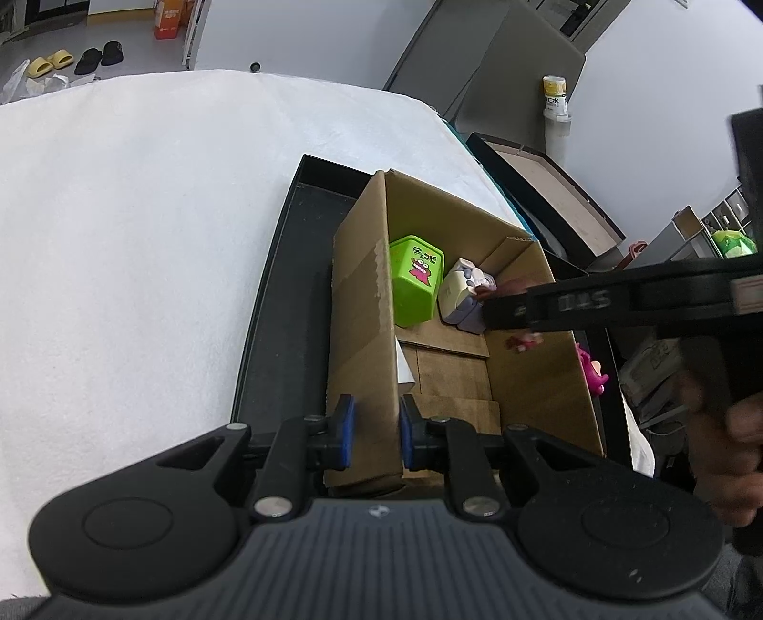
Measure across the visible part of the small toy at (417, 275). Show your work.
Physical span ≈ 6.8 cm
Edge pixels: (415, 236), (420, 322)
Span in pixels = √((420 - 415)² + (322 - 236)²) = 86 px
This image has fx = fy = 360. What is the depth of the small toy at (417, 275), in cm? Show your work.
Depth = focal length × physical span / span in pixels = 360 × 6.8 / 86 = 28.5 cm
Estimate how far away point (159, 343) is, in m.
0.207
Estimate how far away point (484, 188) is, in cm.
51.5
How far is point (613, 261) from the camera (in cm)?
68.9
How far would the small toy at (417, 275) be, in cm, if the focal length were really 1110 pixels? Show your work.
Depth = focal length × physical span / span in pixels = 1110 × 6.8 / 86 = 87.8 cm
